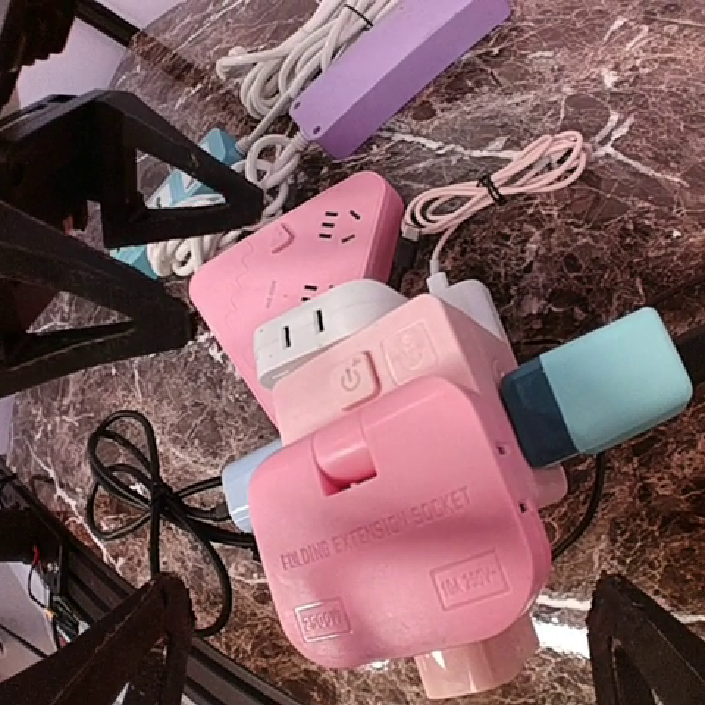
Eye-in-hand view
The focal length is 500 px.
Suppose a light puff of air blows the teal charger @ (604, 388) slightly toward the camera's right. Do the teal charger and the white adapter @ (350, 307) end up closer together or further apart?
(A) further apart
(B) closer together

A

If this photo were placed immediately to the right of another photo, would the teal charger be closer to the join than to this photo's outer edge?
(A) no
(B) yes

A

